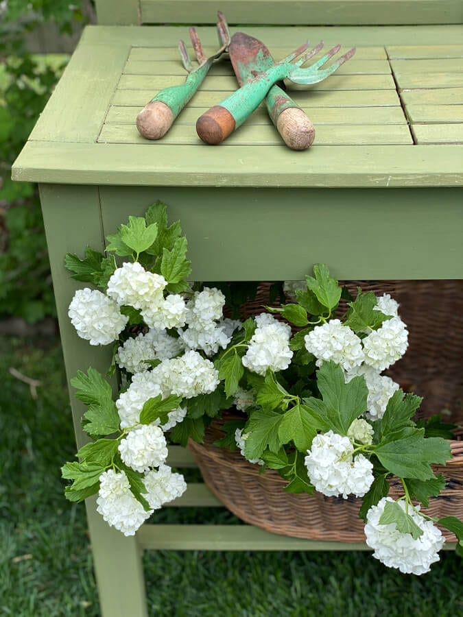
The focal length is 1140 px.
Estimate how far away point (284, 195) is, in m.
1.312
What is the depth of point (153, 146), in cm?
133.4
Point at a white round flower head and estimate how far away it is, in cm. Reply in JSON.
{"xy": [402, 542], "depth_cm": 135.7}
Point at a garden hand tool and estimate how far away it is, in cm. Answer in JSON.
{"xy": [259, 90], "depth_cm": 138.3}
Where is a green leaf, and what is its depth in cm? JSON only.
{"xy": [412, 453], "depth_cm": 133.2}
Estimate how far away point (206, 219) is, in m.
1.337
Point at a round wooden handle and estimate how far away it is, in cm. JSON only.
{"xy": [295, 128], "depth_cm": 129.8}
